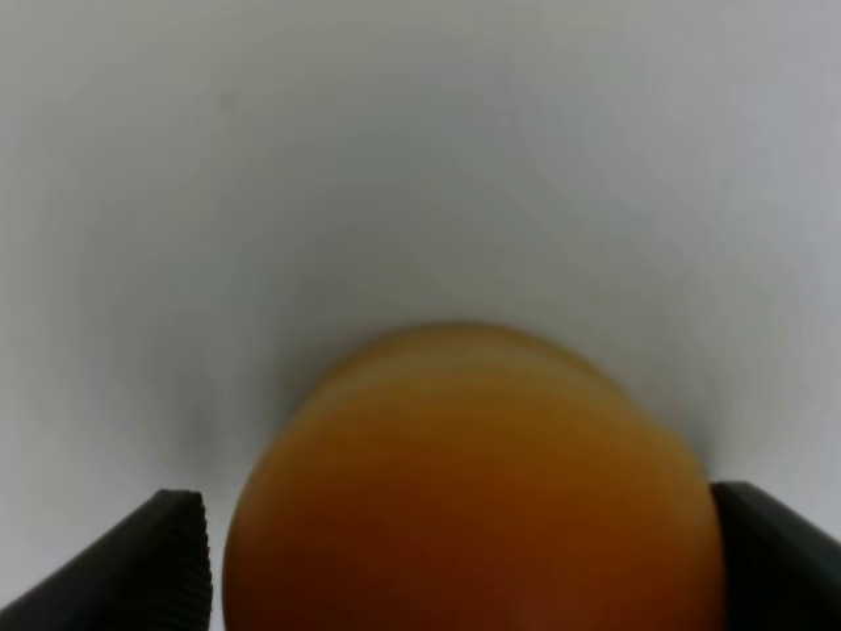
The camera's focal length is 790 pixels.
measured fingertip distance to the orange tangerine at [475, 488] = 3.2cm
